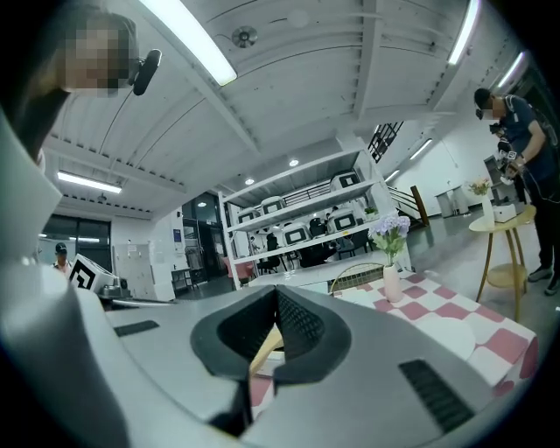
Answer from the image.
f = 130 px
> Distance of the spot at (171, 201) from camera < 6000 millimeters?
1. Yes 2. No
1.
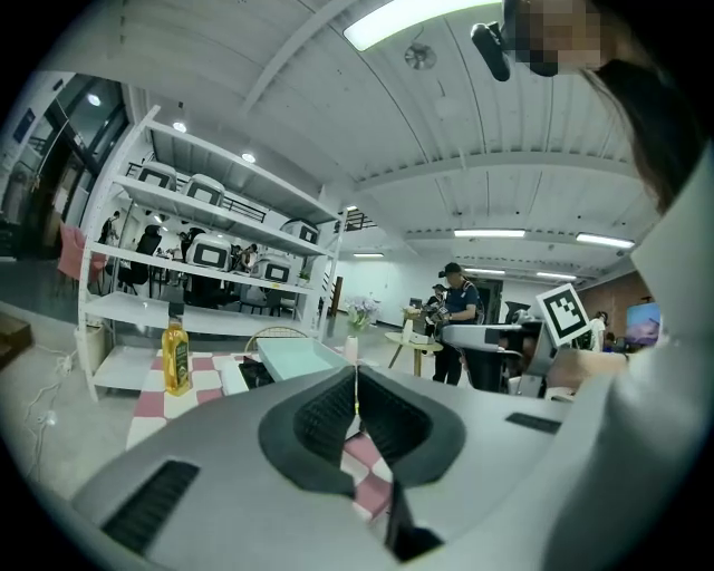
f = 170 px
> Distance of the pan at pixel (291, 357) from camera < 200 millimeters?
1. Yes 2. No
2.
